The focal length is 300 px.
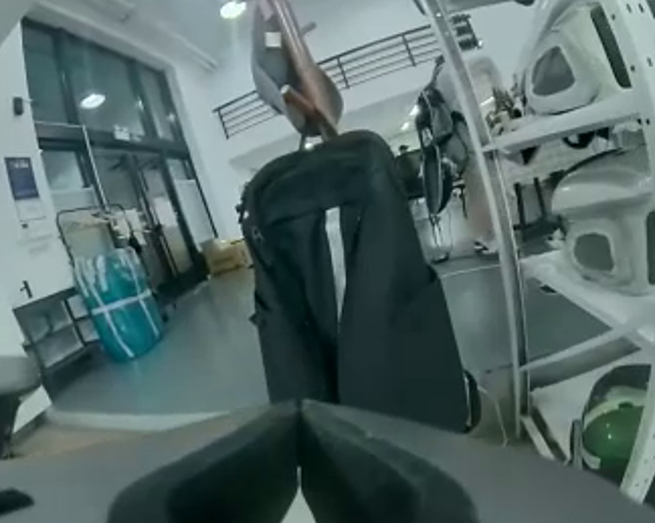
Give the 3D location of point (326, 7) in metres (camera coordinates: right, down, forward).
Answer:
(0.075, -5.176, 5.112)

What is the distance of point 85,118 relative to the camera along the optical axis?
3.30 meters

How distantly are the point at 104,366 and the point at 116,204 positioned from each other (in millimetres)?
2380

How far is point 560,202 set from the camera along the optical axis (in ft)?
2.19

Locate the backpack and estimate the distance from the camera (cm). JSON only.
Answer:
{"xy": [354, 287], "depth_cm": 39.2}

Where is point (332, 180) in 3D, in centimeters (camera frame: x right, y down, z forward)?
(0.9, -12.5, 46.3)

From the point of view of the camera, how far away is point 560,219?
66.6cm

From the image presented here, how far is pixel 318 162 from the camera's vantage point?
1.512ft

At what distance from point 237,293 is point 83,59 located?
14.442 ft

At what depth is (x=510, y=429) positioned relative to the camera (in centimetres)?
92.9

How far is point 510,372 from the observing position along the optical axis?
0.95 m

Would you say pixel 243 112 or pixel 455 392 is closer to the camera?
pixel 455 392

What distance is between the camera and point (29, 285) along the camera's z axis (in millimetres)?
1992

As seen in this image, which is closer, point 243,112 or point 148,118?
point 148,118

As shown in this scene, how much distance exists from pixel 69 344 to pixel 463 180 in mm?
3611

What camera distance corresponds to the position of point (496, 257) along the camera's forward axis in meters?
1.92

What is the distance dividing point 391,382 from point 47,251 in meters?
3.36

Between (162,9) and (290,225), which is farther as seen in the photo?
(162,9)
